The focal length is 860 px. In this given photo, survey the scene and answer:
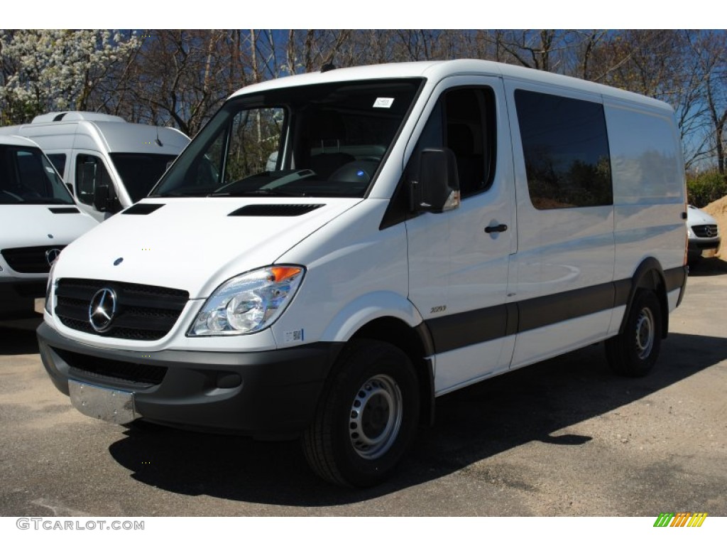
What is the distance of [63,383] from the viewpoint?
462 centimetres

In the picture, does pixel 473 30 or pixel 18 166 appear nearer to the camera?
pixel 18 166

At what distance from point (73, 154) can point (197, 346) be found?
322 inches

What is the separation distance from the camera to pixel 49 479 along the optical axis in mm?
4684

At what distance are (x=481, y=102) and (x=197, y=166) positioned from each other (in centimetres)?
191

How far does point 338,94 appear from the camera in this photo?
545 centimetres

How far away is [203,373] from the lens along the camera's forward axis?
4062mm

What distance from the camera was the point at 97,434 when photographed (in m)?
5.52

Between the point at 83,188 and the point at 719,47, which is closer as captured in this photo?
the point at 83,188

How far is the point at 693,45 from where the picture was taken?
25031 mm

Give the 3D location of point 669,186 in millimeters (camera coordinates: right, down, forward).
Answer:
(2789, -787, 7824)

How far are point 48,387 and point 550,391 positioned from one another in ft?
13.0

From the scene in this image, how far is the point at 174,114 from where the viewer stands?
18141 mm

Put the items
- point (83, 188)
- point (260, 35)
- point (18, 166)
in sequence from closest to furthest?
point (18, 166) < point (83, 188) < point (260, 35)

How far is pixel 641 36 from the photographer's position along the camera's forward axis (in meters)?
22.6

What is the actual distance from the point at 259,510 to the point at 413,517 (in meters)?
0.78

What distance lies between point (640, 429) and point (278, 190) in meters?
2.95

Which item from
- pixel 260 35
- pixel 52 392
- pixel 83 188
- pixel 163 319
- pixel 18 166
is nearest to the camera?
pixel 163 319

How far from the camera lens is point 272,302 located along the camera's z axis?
4.07m

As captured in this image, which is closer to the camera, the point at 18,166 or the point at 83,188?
the point at 18,166

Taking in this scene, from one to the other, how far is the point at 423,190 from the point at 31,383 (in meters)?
3.91

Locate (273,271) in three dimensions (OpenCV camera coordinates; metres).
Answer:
(-0.43, -0.01, 4.09)

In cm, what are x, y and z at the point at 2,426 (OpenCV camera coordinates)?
(-239, 101, 567)
